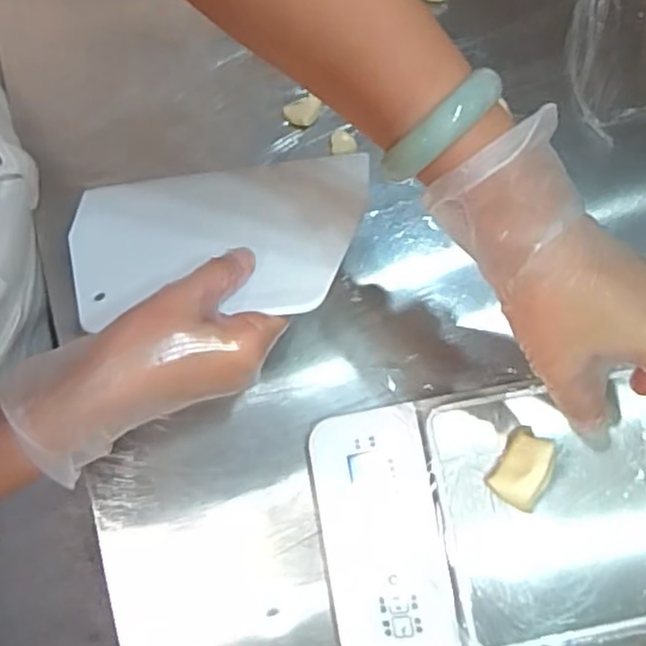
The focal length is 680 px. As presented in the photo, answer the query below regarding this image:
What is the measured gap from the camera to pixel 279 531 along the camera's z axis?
463 millimetres

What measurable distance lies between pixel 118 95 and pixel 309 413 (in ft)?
0.921

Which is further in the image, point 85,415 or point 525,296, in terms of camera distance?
point 85,415

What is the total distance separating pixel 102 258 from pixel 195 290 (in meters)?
0.093

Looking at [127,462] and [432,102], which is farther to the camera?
[127,462]

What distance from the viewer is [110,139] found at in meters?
0.511

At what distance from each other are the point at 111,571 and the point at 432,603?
21.1 cm

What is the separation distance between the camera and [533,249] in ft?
0.888

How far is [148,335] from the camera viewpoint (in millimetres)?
339

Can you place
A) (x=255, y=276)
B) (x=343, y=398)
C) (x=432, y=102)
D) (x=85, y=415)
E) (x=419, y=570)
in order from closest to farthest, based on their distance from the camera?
(x=432, y=102)
(x=85, y=415)
(x=255, y=276)
(x=419, y=570)
(x=343, y=398)

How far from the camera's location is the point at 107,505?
46.2 centimetres

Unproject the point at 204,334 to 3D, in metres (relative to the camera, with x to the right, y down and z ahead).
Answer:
(-0.060, 0.005, 0.347)

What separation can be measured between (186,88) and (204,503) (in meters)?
0.304

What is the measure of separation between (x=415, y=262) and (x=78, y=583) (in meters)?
1.093

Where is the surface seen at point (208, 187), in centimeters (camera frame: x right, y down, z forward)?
(-7.4, -8.8, 44.3)

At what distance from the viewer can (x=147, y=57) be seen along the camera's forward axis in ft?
1.714

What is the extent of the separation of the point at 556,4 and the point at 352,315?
290 mm

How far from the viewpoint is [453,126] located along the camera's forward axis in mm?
263

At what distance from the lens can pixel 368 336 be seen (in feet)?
1.571

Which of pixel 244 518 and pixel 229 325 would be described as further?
pixel 244 518

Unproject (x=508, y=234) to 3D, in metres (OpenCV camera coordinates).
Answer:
(0.075, -0.036, 0.273)

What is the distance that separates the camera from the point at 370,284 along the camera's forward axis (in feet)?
1.606

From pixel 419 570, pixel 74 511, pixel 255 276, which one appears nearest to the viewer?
pixel 255 276
